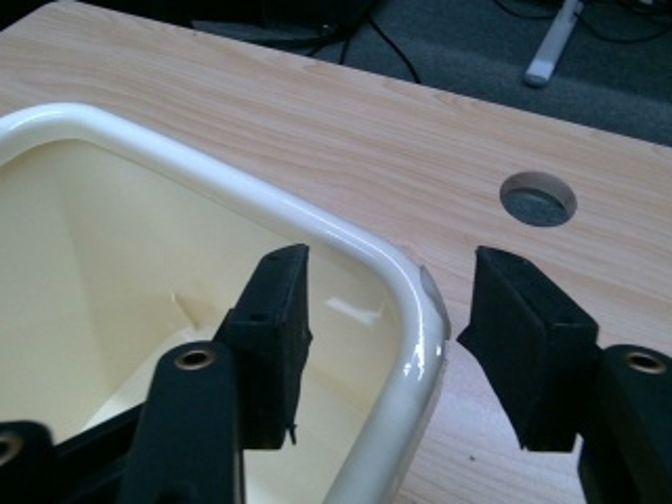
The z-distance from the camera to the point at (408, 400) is 0.09m.
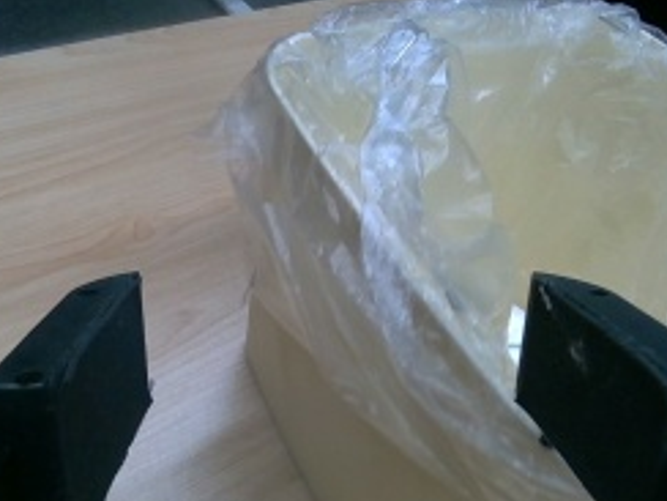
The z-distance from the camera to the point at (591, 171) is 0.25m.
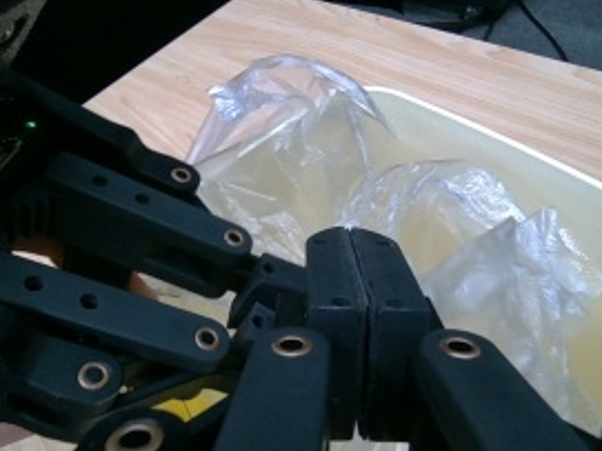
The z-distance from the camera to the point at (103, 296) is 0.09m.
